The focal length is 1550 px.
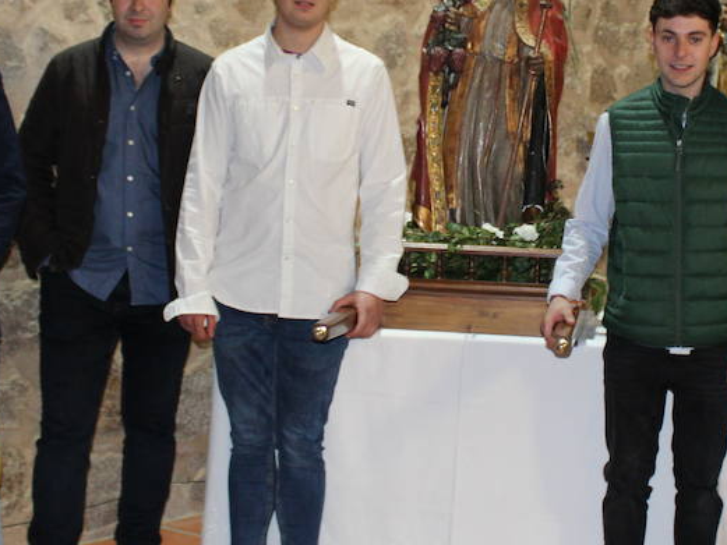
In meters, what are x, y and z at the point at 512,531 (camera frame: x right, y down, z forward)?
(0.38, 0.66, 3.98)

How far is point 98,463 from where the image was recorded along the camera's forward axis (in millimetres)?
4829

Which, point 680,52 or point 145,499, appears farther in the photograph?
point 145,499

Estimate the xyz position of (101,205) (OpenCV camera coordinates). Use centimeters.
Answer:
(-65, -17, 389)

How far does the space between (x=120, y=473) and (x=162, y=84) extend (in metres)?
1.37

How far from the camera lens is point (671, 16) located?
3.44 metres

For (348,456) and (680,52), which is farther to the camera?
(348,456)

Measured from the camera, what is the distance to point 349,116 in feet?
12.5

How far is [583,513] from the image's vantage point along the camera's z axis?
12.9 ft

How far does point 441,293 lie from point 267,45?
0.82m

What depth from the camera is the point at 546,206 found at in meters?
4.27

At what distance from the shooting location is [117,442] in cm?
489

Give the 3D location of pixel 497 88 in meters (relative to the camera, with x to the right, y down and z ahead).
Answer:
(0.36, -0.50, 4.18)

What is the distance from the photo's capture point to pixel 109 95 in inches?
153

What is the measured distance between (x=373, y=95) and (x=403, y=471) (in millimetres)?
983

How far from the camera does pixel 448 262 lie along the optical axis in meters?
4.14

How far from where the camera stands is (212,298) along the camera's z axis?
3.78 metres

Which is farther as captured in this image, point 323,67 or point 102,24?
point 102,24

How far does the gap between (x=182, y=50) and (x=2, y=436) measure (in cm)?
131

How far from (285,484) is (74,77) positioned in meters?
1.13

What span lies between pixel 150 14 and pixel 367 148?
63cm
